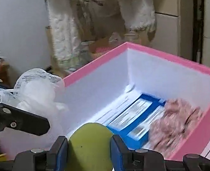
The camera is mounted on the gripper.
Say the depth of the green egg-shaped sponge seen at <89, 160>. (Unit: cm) About 13.9 centimeters.
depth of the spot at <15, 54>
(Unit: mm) The camera is 1442 millimeters from the spot at <15, 54>.
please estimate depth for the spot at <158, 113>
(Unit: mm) Its depth is about 402 millimeters.
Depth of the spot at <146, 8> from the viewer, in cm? Looks like 117.1 centimeters.
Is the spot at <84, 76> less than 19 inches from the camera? yes
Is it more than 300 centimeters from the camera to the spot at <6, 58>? no
